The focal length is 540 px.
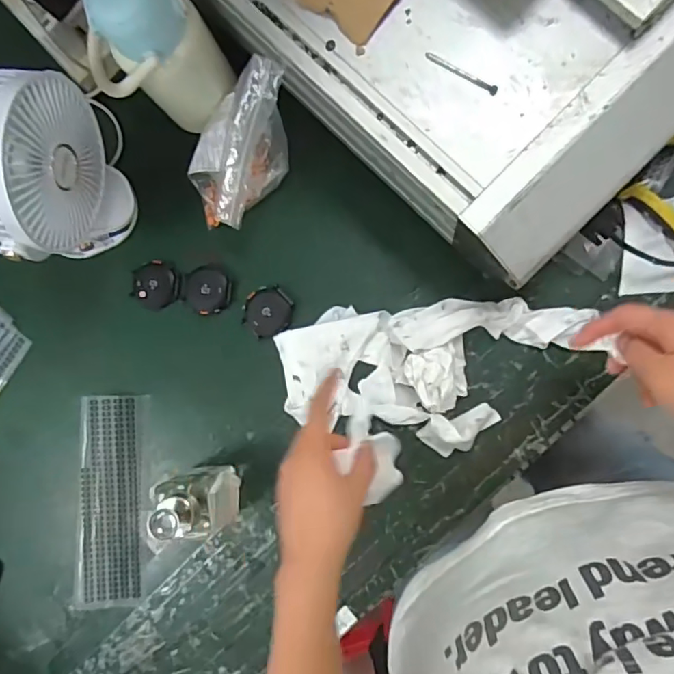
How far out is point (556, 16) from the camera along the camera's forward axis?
1.289 ft

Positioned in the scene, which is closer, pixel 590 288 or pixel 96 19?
pixel 96 19

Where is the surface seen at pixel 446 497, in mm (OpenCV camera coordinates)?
(108, 158, 538)

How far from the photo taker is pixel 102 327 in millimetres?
599

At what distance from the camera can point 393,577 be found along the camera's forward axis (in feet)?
1.785

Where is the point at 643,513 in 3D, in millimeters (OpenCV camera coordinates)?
(235, 136, 417)

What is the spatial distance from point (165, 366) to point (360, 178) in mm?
288

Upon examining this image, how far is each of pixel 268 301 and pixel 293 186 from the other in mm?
122

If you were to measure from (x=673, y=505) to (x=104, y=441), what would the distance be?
0.532 m

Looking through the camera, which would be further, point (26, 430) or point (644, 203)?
point (26, 430)

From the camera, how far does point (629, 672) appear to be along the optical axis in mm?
268

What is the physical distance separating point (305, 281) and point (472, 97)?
0.240 meters

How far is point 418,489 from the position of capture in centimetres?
54.1

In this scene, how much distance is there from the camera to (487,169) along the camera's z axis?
399 mm

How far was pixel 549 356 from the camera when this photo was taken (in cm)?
52.6

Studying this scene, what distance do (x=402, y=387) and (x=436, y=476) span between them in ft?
0.308

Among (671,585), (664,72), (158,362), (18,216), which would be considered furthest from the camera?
(158,362)

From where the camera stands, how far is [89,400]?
0.578m

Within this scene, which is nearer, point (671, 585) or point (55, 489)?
point (671, 585)

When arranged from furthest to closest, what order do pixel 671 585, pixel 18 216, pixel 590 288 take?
pixel 590 288, pixel 18 216, pixel 671 585

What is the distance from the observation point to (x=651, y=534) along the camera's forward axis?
0.398 m

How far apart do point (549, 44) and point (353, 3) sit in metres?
0.148

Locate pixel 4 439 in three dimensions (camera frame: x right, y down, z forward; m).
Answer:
(-0.381, 0.117, 0.623)
